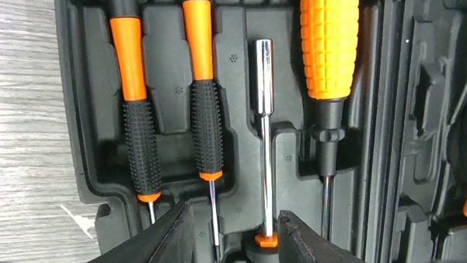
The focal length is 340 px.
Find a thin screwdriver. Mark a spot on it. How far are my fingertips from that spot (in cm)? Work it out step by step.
Where the fingertips would meet: pixel (234, 216), depth ≈ 14.9 cm
Thin screwdriver: pixel (123, 6), depth ≈ 13.1 cm
Forward = object depth - fingertip depth = 13.1 - 14.9 = -1.8 cm
Right of the fingertips ≈ -4.3 cm
Down from the fingertips ≈ -8.4 cm
Distance = √(forward² + right² + down²) = √((-1.8)² + (-4.3)² + (-8.4)²) = 9.6 cm
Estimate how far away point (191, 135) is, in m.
0.17
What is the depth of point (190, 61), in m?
0.14
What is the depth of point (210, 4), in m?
0.14
